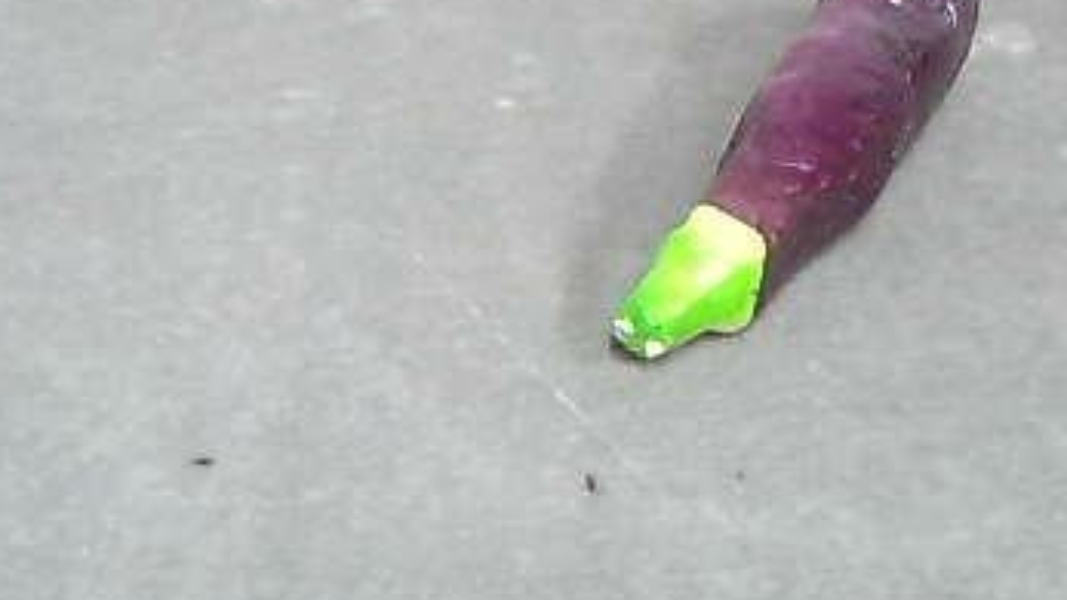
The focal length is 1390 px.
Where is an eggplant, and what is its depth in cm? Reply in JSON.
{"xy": [810, 127], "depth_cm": 30.0}
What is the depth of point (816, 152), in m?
0.297
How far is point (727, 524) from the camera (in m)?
0.255
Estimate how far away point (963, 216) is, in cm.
33.0
